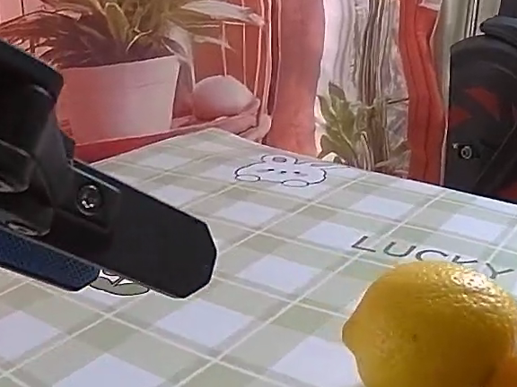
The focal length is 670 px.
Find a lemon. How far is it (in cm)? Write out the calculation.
Pixel: (427, 334)
Edges: (370, 284), (486, 382)
Apparent size = sqrt((486 - 370)**2 + (382 - 284)**2) = 152 px
Real size ~ 5.1 cm
Distance = focal length * real size / apparent size = 670 * 5.1 / 152 = 22.5 cm
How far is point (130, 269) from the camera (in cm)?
13.6
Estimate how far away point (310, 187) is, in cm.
45.6
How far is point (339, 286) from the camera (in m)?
0.323
